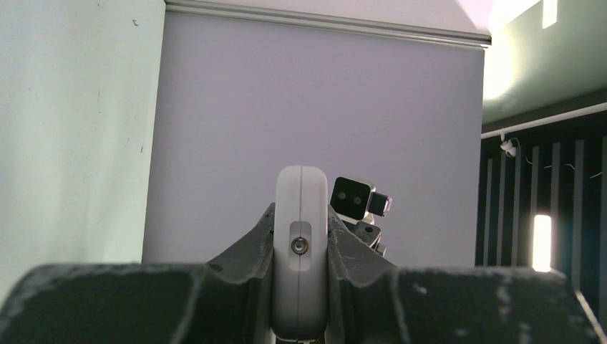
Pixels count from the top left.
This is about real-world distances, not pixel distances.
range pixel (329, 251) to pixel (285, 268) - 14 millimetres.
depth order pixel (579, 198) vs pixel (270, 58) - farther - Pixel (579, 198).
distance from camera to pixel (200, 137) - 856 millimetres.
